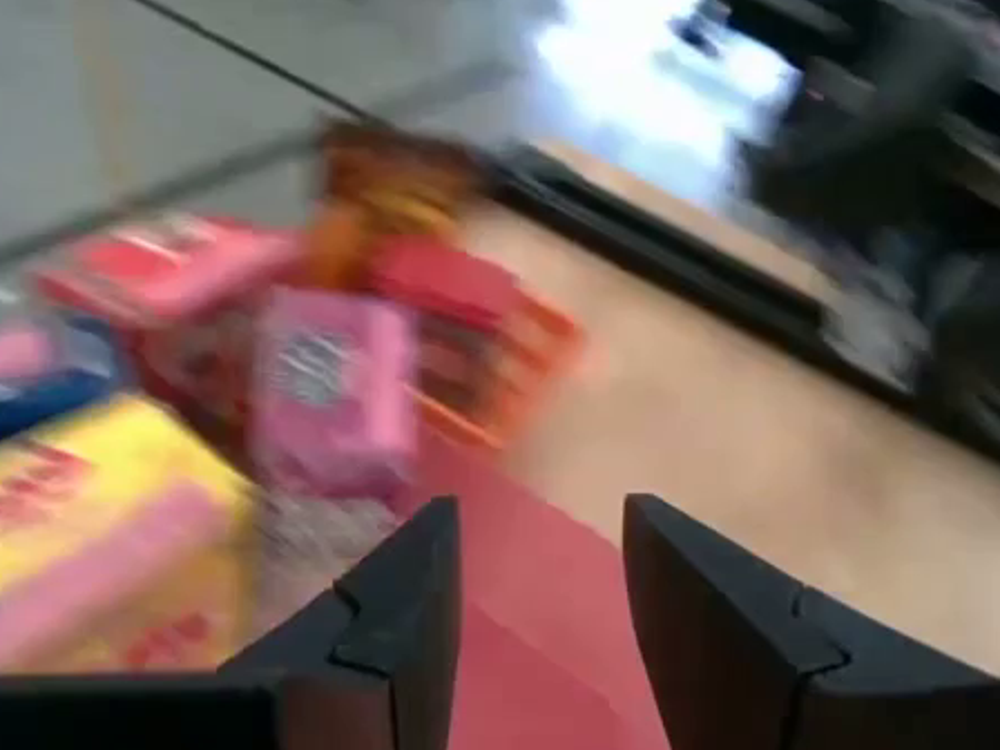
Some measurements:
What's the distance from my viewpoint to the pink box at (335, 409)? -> about 19 cm
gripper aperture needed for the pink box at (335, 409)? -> about 4 cm
